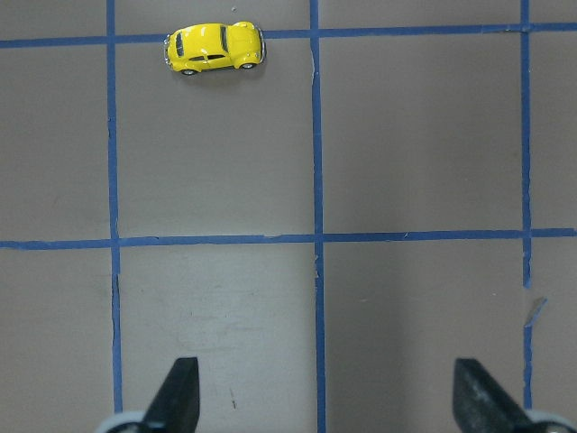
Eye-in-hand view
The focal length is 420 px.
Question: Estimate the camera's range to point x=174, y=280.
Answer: 49.5 cm

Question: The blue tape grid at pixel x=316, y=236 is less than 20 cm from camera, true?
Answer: no

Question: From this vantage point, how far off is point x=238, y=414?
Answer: 49.4 cm

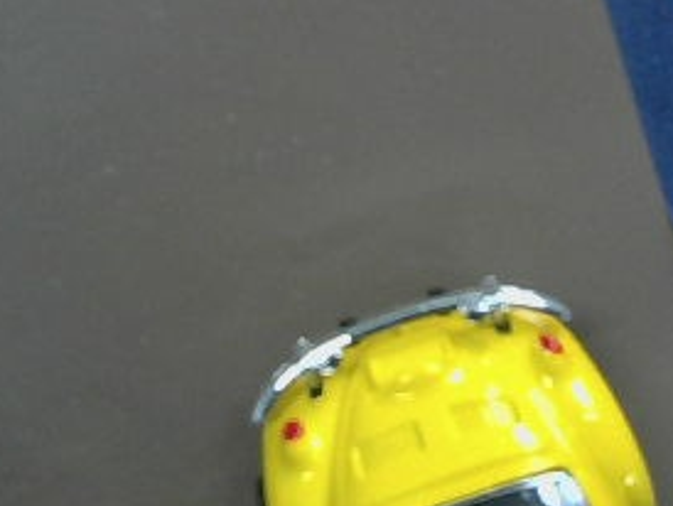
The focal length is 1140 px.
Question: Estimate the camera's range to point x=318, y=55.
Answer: 14.4 cm

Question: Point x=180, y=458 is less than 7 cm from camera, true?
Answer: no

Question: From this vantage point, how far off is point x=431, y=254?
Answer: 15.0 cm

